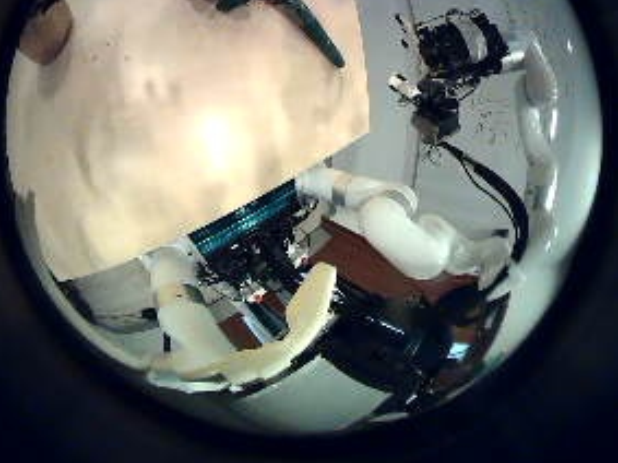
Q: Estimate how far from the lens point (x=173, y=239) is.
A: 12.3 inches.
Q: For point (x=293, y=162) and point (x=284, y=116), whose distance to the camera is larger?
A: Point (x=293, y=162).
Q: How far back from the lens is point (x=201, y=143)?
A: 9.5 inches.
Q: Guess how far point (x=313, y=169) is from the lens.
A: 19.8 inches.
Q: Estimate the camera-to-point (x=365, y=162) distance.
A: 52.7 inches.
